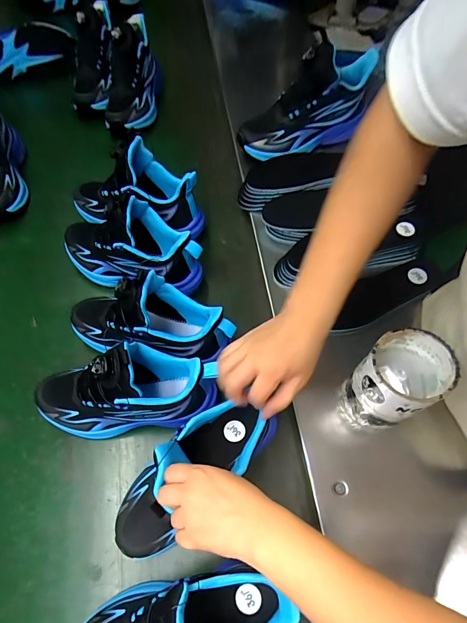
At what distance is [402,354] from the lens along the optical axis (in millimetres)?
402

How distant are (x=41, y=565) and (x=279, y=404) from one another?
35.2cm

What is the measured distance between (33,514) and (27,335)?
10.98 inches

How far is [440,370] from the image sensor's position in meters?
0.378

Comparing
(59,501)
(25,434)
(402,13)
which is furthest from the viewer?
(402,13)

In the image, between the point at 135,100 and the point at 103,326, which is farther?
the point at 135,100

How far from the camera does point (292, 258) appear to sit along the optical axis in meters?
0.563

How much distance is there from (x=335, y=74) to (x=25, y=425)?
739mm

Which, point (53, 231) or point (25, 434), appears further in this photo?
point (53, 231)

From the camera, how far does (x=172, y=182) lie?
0.604 m

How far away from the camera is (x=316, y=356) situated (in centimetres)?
33.1

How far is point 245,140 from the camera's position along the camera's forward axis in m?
0.677

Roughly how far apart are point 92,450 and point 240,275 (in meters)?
0.366

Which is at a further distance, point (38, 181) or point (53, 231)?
point (38, 181)

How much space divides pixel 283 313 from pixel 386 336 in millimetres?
117

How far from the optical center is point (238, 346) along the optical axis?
349mm

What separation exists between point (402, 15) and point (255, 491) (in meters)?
0.995

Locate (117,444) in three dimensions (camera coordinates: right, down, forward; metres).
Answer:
(-0.159, 0.185, 0.439)

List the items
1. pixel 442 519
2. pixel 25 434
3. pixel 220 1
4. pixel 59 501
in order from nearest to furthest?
pixel 59 501 < pixel 25 434 < pixel 442 519 < pixel 220 1

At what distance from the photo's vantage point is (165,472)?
30.5 centimetres

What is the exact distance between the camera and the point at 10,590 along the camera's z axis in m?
0.343

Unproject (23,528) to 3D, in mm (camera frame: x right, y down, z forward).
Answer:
(-267, 277, 381)

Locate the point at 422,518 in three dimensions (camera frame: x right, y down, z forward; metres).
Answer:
(0.303, 0.339, 0.525)
